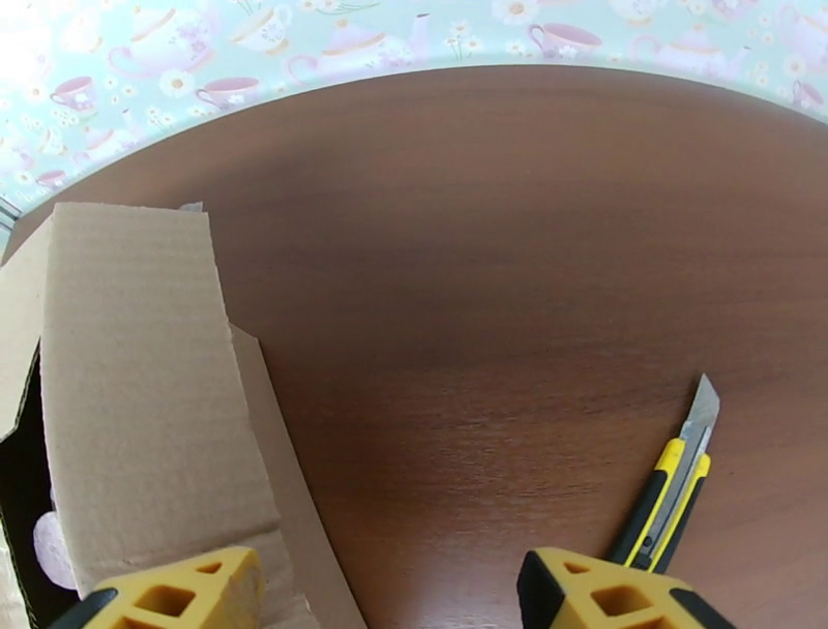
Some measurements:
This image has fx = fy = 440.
[request] For a robot that picked up the yellow utility knife at pixel x=645, y=544, which way would it carry it to reach the box at pixel x=142, y=418, left or right in the frame?
[reply] Left
[request] The gripper should steer clear of the box at pixel x=142, y=418. Does that mean moving down or up in the image?
[reply] Down
[request] The box at pixel x=142, y=418 doesn't move, so does the yellow utility knife at pixel x=645, y=544 have to travel farther from the camera or closer to the camera to get to it?
[reply] Closer
[request] In the image, to move the box at pixel x=142, y=418 to the yellow utility knife at pixel x=645, y=544, is the direction down or up?
[reply] Down
